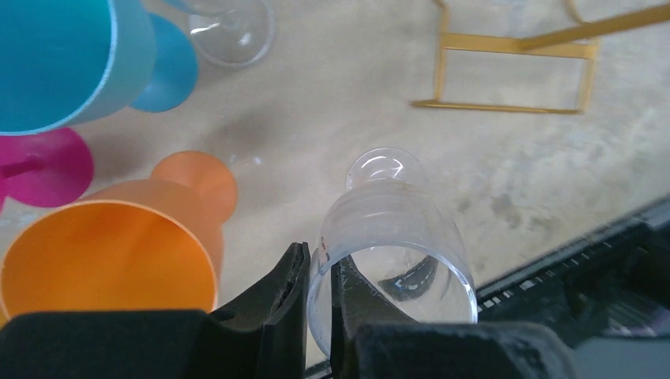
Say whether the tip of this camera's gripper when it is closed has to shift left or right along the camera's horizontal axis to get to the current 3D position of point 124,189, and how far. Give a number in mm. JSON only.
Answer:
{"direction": "left", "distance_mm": 90}

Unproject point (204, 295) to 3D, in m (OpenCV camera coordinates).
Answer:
(-0.070, 0.053, 0.175)

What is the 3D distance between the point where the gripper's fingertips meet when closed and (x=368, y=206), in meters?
0.028

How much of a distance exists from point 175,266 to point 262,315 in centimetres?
17.1

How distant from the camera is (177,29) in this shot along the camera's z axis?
0.265m

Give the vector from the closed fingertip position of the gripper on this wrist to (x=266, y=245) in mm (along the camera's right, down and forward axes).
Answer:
(-63, 25, 178)

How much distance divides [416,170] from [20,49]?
294 millimetres

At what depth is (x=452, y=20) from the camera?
0.309 m

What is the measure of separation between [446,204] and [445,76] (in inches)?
5.01

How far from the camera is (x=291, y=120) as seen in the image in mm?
302

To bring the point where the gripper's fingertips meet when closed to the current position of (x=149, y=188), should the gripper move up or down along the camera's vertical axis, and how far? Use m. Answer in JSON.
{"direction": "up", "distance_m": 0.027}

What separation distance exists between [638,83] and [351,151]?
0.330 metres

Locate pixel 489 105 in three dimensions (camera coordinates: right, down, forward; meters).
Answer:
(0.149, -0.087, 0.336)

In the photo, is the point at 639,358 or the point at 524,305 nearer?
the point at 524,305

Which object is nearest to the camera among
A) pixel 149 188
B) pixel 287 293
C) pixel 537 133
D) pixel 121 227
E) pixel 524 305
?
pixel 287 293

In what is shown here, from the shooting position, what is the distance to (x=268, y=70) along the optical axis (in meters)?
0.288

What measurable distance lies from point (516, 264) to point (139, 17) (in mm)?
418

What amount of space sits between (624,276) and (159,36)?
0.561 m

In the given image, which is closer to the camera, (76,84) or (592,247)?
(76,84)

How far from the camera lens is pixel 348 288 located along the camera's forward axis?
0.298 ft

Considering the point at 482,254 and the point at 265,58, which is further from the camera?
the point at 482,254

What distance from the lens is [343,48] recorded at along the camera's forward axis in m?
0.295

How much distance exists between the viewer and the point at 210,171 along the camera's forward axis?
29.6 centimetres

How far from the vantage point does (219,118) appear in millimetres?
289

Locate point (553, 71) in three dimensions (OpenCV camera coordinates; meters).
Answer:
(0.218, -0.124, 0.343)

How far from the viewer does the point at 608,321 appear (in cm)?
43.8

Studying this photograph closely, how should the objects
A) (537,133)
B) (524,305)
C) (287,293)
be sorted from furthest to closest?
1. (524,305)
2. (537,133)
3. (287,293)
